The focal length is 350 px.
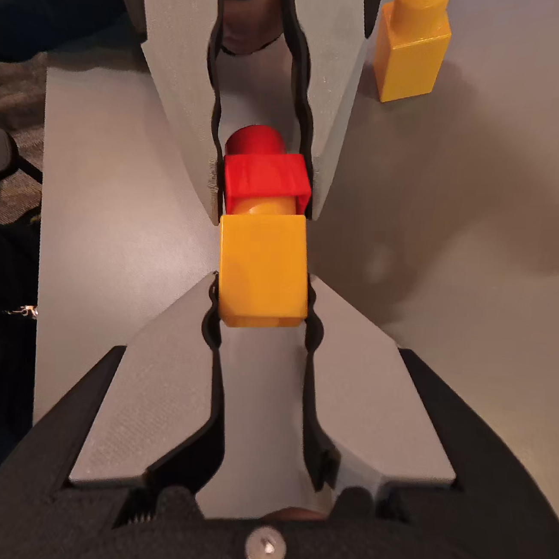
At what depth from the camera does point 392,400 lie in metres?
0.077

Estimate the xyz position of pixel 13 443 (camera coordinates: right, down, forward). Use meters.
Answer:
(-0.263, 0.164, 0.316)

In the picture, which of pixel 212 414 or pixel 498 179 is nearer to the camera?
pixel 212 414

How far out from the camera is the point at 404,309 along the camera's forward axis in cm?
19.8

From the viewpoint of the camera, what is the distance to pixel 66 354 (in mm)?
215

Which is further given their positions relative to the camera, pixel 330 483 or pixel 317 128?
pixel 317 128

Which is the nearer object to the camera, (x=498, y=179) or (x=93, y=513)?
(x=93, y=513)

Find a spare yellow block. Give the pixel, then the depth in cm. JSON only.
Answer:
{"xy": [414, 44], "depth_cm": 20.3}

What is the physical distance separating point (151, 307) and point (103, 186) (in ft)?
0.327

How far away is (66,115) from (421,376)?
311mm

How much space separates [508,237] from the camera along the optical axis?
202mm

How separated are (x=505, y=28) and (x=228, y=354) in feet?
0.882

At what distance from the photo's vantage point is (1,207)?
1217 mm

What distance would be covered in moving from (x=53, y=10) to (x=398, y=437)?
353 millimetres

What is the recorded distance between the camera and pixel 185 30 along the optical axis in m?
0.123

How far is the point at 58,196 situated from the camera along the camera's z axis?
252 millimetres

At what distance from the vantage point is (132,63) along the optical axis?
0.279m

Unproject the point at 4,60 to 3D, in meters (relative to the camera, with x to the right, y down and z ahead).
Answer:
(-0.240, -0.187, 0.310)
